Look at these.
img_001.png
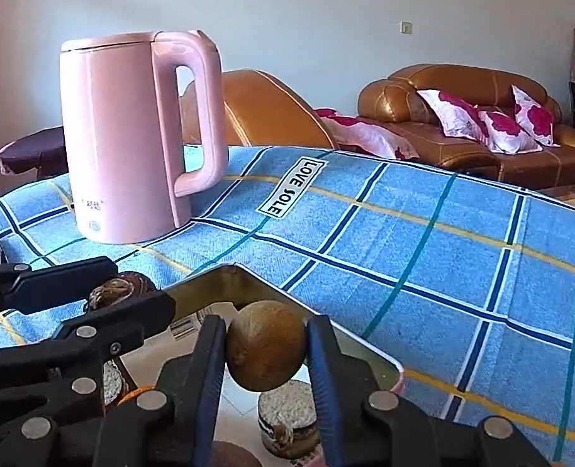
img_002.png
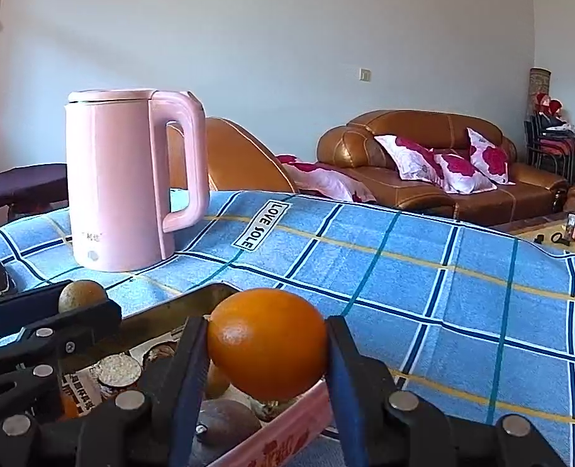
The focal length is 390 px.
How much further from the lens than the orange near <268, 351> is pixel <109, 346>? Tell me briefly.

Around 16.3 cm deeper.

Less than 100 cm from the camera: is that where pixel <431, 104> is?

Nope

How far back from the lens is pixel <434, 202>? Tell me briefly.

About 208.1 cm.

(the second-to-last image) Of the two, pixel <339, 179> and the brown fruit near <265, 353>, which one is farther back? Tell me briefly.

Pixel <339, 179>.

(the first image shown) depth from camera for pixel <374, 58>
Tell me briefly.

It's about 241.3 cm away.

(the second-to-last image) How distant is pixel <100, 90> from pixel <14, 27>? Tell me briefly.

roughly 211.1 cm

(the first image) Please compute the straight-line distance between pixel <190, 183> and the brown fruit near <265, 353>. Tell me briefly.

It's about 30.3 cm.

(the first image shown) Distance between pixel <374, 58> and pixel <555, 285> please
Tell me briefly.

Just about 250.6 cm.

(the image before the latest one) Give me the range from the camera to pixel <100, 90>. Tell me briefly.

Close to 31.6 cm.

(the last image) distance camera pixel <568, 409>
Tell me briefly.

The camera is 22.6 cm from pixel <568, 409>.

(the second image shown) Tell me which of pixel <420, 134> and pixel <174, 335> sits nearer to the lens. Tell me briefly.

Closer: pixel <174, 335>

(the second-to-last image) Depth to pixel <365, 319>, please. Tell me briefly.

I'd estimate 27.5 cm.

